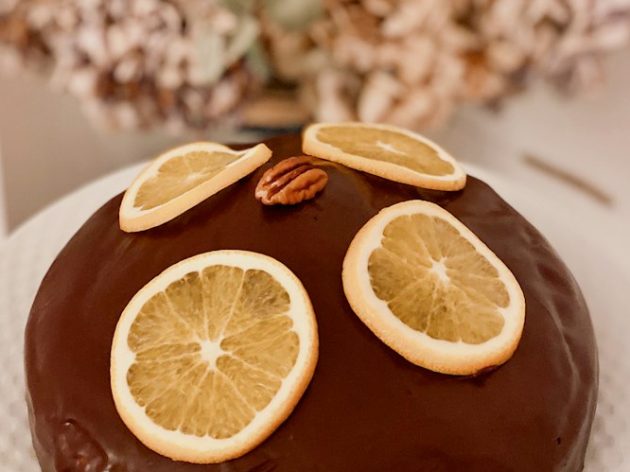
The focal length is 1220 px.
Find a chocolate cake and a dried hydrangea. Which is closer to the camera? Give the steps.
Chocolate cake: at (343, 445), depth ≈ 37.5 cm
Dried hydrangea: at (141, 42), depth ≈ 55.2 cm
Compare the depths: 37.5 < 55.2
Closer to the camera: chocolate cake
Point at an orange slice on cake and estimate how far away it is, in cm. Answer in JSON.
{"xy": [213, 355], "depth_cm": 38.0}
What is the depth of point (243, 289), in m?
0.39
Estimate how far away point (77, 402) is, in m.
0.39
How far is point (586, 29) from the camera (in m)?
0.58
